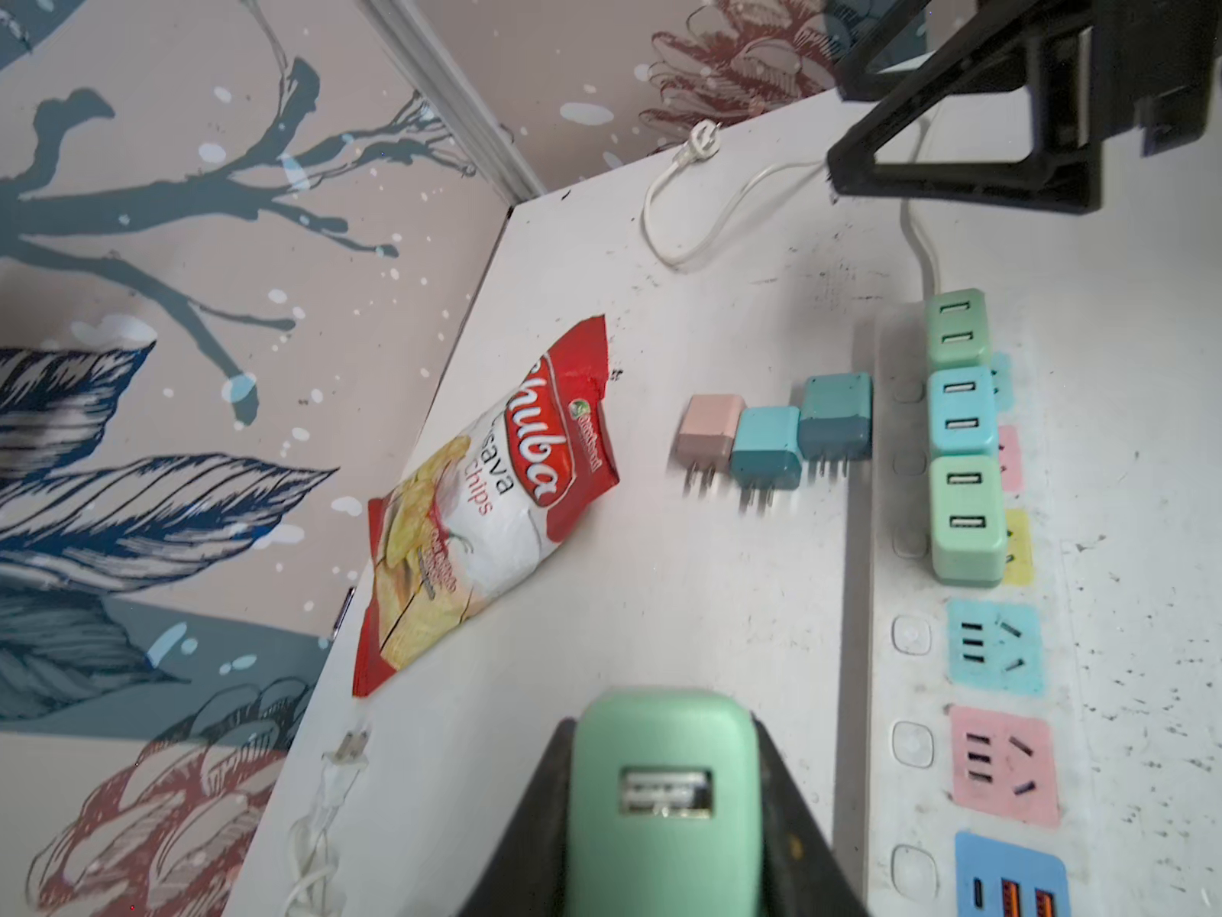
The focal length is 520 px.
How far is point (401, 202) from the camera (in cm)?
58.7
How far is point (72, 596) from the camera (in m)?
0.353
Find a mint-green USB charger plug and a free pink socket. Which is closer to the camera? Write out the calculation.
Mint-green USB charger plug: at (665, 835), depth ≈ 6.7 cm
Free pink socket: at (1001, 746), depth ≈ 20.4 cm
Comparison: 6.7 < 20.4
Closer: mint-green USB charger plug
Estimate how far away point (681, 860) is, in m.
0.066
